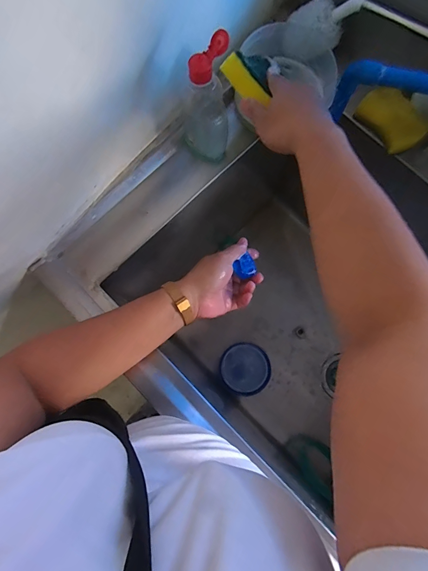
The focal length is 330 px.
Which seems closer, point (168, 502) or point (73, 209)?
point (168, 502)

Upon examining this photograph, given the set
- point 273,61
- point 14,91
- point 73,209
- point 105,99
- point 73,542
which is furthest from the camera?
point 273,61

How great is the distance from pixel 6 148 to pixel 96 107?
114mm

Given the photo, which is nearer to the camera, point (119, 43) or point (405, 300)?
point (405, 300)

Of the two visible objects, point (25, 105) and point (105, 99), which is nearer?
point (25, 105)

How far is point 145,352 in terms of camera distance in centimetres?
40.9

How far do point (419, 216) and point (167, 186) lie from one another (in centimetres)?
60.7

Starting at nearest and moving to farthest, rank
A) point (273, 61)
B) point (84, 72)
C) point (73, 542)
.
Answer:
point (73, 542)
point (84, 72)
point (273, 61)

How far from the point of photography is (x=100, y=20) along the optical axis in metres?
0.321

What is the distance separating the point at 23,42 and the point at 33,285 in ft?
1.077

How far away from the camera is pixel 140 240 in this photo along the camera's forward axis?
48.8cm

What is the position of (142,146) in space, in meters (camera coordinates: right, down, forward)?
(-0.108, -0.209, 0.500)

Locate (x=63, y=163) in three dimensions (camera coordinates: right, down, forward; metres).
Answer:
(-0.181, -0.147, 0.400)

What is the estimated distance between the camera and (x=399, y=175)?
76.7 centimetres

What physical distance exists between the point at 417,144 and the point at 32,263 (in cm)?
61.0

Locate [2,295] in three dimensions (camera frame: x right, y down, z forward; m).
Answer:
(-0.296, 0.015, 0.463)

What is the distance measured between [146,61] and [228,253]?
25.0 centimetres

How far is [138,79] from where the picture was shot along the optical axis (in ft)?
1.331

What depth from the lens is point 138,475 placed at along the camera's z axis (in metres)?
0.266

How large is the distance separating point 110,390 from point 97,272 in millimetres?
807

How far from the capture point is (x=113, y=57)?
0.358 m

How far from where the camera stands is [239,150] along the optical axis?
518 mm

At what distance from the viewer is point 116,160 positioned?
476 millimetres
